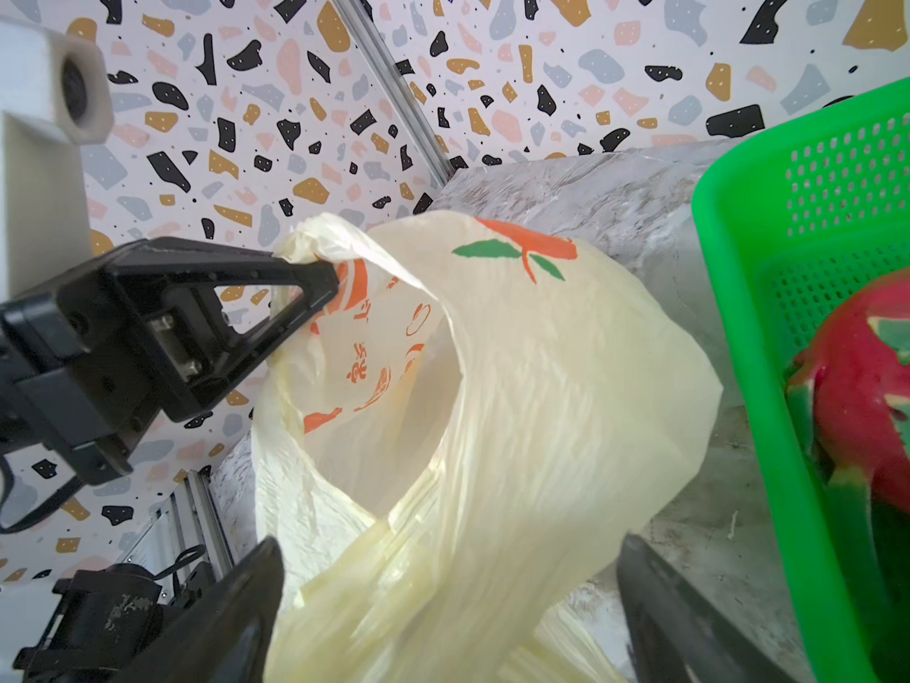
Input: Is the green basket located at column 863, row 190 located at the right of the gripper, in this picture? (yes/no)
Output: yes
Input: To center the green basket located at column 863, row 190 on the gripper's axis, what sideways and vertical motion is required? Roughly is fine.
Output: 0.31m right; 0.05m up.
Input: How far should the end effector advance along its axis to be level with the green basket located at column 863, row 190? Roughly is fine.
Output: 0.24m forward.
